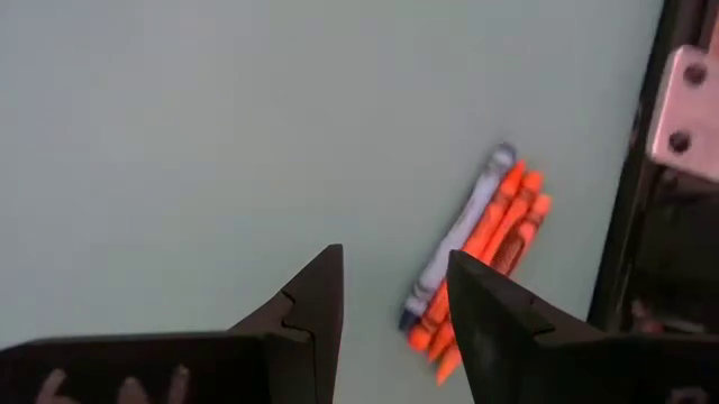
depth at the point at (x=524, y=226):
5.9 in
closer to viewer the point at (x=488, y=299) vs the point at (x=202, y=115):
the point at (x=488, y=299)
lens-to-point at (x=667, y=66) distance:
6.1 in
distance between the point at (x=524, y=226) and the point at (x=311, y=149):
3.6 in
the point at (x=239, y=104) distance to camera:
5.4 in
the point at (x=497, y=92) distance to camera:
6.1 in
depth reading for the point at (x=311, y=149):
5.5 in
